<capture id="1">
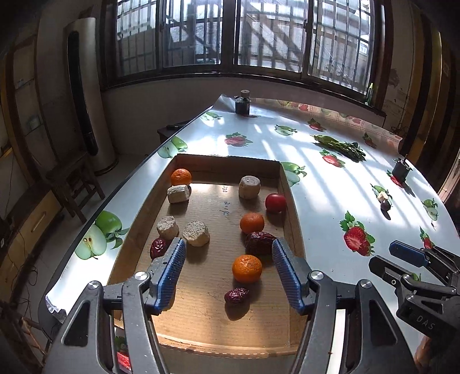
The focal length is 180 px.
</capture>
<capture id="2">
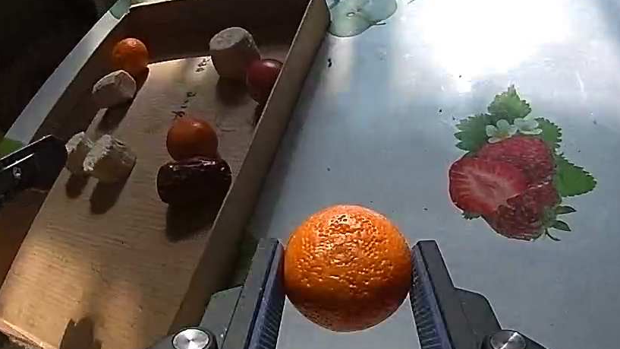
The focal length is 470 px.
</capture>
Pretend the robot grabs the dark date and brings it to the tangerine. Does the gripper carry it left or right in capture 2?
right
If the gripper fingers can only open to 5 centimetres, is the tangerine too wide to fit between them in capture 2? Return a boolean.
false
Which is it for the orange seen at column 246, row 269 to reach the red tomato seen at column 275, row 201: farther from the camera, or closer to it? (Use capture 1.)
farther
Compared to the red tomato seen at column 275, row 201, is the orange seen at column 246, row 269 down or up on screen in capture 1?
down
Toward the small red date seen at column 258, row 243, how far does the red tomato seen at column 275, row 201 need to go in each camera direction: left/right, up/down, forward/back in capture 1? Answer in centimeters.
left 3.4 centimetres, down 4.6 centimetres, back 5.3 centimetres
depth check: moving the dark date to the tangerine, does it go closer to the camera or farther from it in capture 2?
closer
